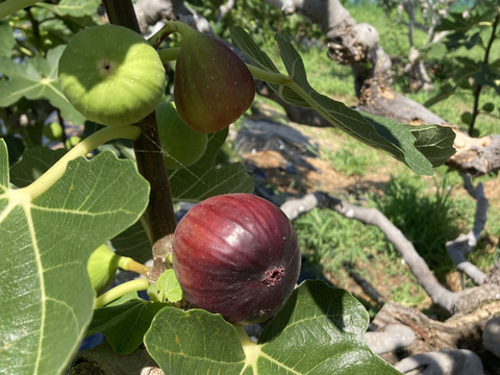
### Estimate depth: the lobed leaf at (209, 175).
43.3 cm

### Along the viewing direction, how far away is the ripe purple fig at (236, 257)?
30.1 cm

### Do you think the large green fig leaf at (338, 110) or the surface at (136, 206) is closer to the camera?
the surface at (136, 206)

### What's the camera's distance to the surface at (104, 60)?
29.3 cm

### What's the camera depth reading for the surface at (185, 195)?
43.5 cm

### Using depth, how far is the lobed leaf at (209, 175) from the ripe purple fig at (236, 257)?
13.8 cm

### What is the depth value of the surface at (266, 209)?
31.0 cm

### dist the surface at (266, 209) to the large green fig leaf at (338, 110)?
6.3 cm

